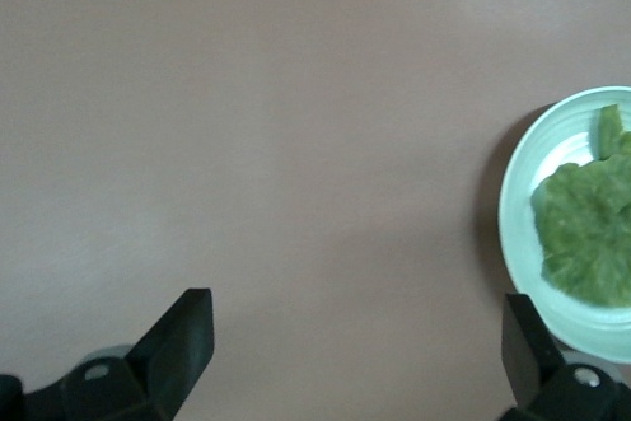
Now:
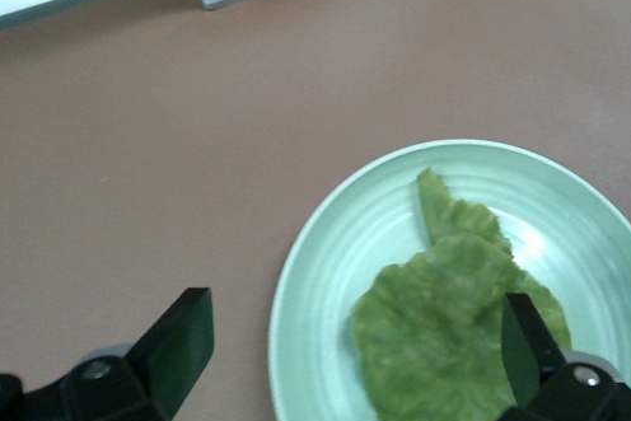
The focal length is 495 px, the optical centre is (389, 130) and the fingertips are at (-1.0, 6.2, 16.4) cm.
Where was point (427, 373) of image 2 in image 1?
[582, 234]
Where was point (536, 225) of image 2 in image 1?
out of view
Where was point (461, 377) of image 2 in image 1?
[600, 242]
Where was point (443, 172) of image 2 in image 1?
[620, 108]
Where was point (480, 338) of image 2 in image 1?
[618, 223]
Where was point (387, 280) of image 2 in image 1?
[566, 171]
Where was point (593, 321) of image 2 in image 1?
out of view
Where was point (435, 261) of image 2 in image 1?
[607, 169]
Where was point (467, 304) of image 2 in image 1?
[620, 201]
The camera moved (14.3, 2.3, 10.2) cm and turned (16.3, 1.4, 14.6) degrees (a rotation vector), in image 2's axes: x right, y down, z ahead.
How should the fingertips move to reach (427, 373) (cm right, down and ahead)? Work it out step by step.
Same point in image 1: (582, 234)
Lens distortion: small
Without the rotation = (582, 234) rotated by (-16.3, -1.4, -14.6) degrees = (626, 333)
Shift in x = 626 - 427 = 199 px
Pixels from centre = 626 - 389 = 237 px
Depth = (focal length · move right - pixels from centre · move ahead) / shift = (495 · 14.3 - 237 · 10.2) / 199 = (7078.5 - 2417.4) / 199 = 4661.1 / 199 = 23.4 cm
Right of the camera = (x - centre x) · depth / focal length = (427 - 389) · 23.4 / 495 = 1.8 cm
Down from the camera = (y - centre y) · depth / focal length = (373 - 130) · 23.4 / 495 = 11.5 cm
Offset = (right, down, depth) - fingertips = (1.8, 11.5, 23.4) - (-1.0, 6.2, 16.4) = (2.8, 5.3, 7.0) cm
Between the fingers? no
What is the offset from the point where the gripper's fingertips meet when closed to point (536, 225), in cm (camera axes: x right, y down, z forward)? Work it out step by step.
Same point in image 1: out of view, so can't triangulate
Depth ≈ 27.4 cm
Right of the camera = (x - centre x) · depth / focal length = (536 - 389) · 27.4 / 495 = 8.1 cm
Down from the camera = (y - centre y) · depth / focal length = (225 - 130) · 27.4 / 495 = 5.3 cm
Offset = (right, down, depth) - fingertips = (8.1, 5.3, 27.4) - (-1.0, 6.2, 16.4) = (9.1, -0.9, 11.0) cm
Between the fingers? no
